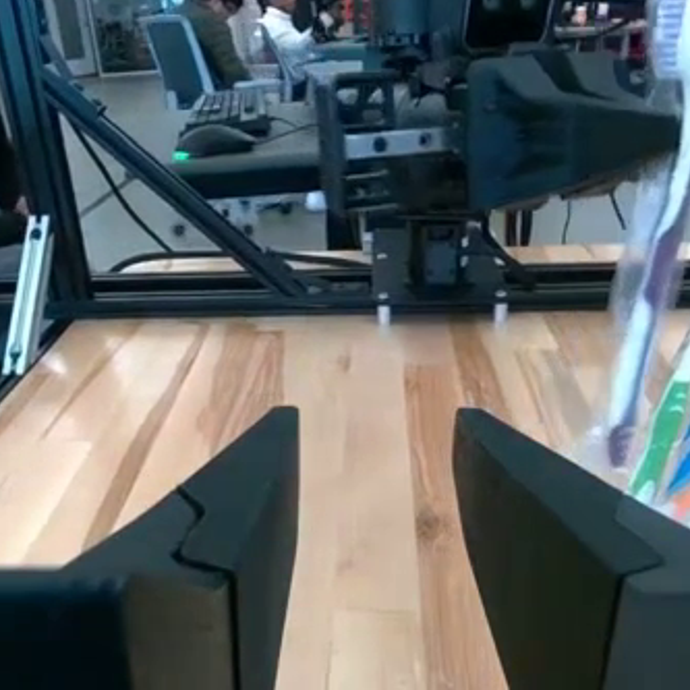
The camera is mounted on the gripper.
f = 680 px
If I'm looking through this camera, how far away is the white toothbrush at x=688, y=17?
Approx. 197 millimeters
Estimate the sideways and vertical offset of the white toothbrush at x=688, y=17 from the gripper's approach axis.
Right: 100 millimeters; up: 70 millimeters
